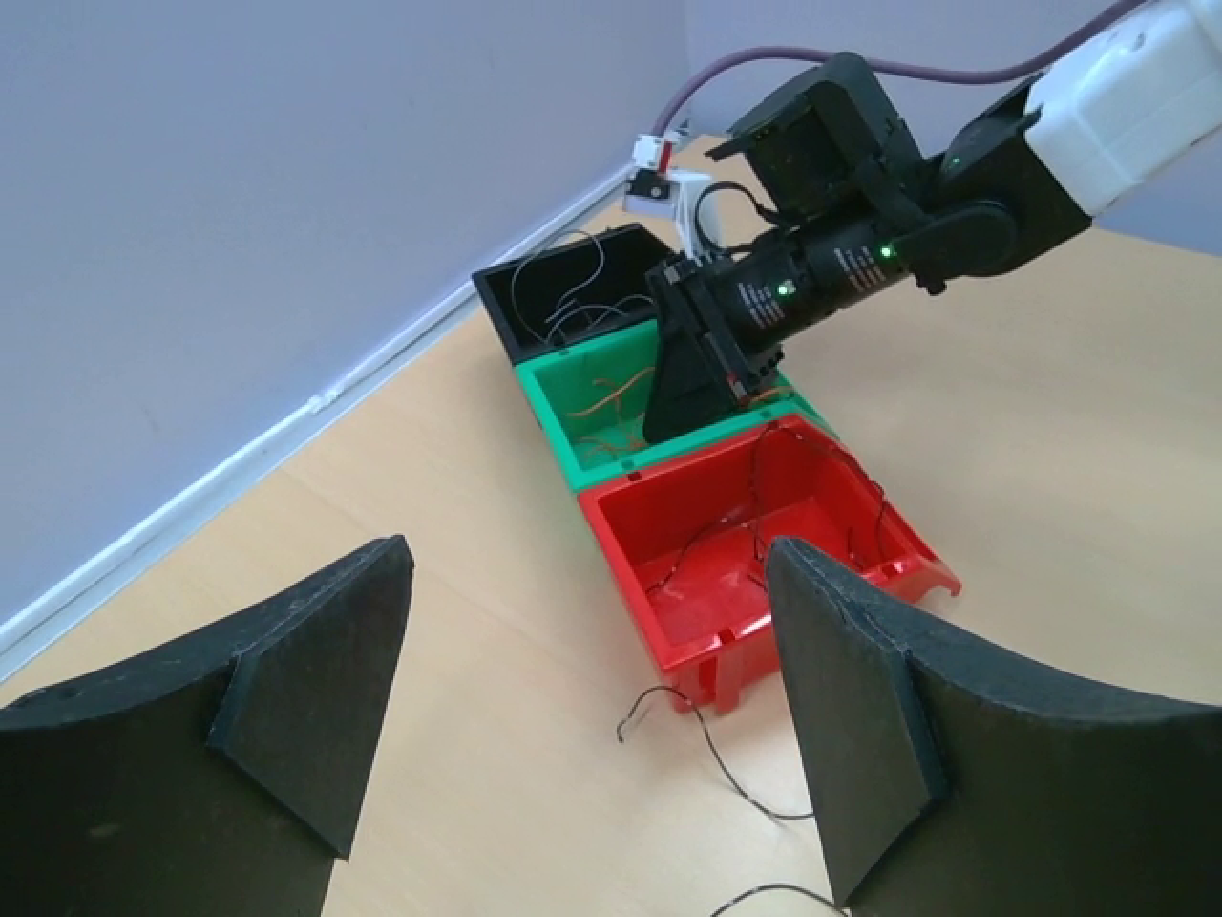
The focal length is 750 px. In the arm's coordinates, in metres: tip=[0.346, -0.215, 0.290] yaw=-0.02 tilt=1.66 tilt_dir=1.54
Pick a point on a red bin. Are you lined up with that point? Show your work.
Red bin: pixel (650, 501)
Spot straight below the gripper: (676, 911)
Error right in the image: about 0.000 m
Error up in the image: about 0.195 m
Image right, in the arm's axes = (cos(yaw), sin(yaw)) = (cos(-0.02), sin(-0.02)) = (1.000, -0.020)
Image up, in the arm's axes = (-sin(yaw), cos(yaw)) = (0.020, 1.000)
Move = error right * image right + error up * image up = 0.000 * (1.000, -0.020) + 0.195 * (0.020, 1.000) = (0.004, 0.195) m
Target = tip + move = (0.346, -0.215) + (0.004, 0.195) = (0.350, -0.020) m
Distance to move = sqrt(0.004^2 + 0.195^2) = 0.195 m
Lined up (within 0.02 m)? 0.195 >= 0.02, so no
